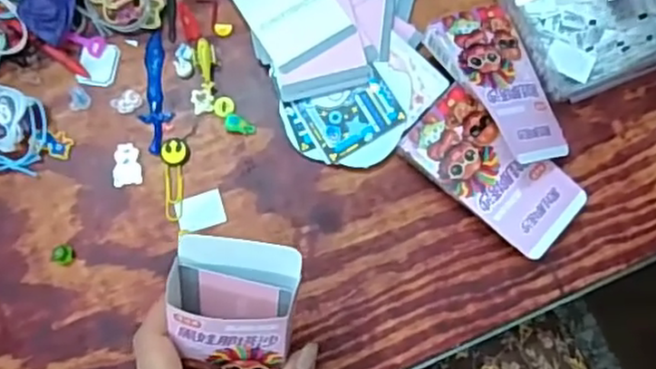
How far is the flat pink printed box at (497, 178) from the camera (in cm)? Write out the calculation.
Edges: (423, 115), (564, 231)
True span ≈ 12.8 cm
Apparent span = sqrt((564 - 423)^2 + (231 - 115)^2) = 183 px
Focal length ≈ 680 px
Distance = focal length * true span / apparent span = 680 * 12.8 / 183 = 47.6 cm
